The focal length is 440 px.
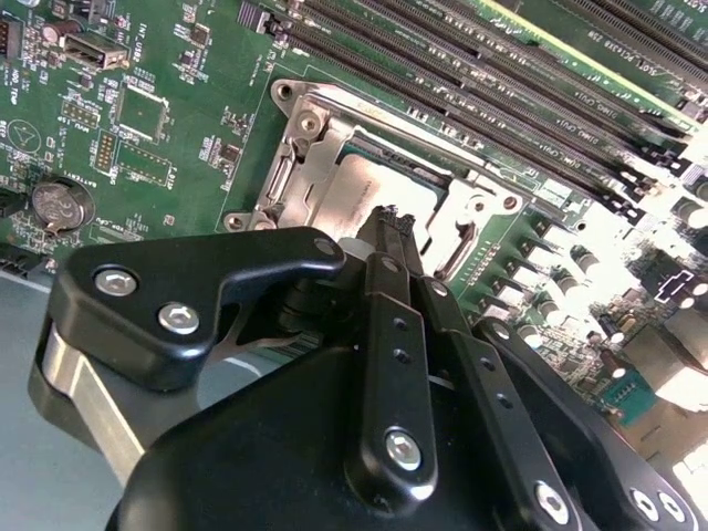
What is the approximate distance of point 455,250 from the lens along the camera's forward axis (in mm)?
176

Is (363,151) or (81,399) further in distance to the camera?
(363,151)

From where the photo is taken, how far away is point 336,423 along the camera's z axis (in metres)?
0.072

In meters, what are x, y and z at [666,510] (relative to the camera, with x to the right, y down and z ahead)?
(0.057, 0.045, 0.079)

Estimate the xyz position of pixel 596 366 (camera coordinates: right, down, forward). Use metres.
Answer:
(0.118, 0.050, 0.211)

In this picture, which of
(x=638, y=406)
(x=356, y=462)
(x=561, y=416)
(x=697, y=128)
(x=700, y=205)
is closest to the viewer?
(x=356, y=462)

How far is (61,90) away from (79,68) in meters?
0.012

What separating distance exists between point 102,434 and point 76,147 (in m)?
0.139

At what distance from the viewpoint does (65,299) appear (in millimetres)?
68

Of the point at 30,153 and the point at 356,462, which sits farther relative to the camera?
the point at 30,153

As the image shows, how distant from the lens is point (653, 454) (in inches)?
7.76

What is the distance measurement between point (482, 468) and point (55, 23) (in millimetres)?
172

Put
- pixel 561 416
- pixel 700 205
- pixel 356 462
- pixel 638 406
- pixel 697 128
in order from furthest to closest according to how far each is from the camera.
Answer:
pixel 638 406 > pixel 700 205 > pixel 697 128 > pixel 561 416 > pixel 356 462

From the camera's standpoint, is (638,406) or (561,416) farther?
(638,406)

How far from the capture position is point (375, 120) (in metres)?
0.142

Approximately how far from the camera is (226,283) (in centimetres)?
8.6

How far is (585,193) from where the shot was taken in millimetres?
164

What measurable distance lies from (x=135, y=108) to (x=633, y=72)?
0.574ft

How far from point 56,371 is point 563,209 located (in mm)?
170

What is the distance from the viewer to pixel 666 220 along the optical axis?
0.565 ft

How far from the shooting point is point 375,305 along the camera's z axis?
3.76 inches

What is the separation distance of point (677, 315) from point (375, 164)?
15.1 cm

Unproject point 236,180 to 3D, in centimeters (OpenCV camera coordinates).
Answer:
(-4.6, -3.2, 17.1)
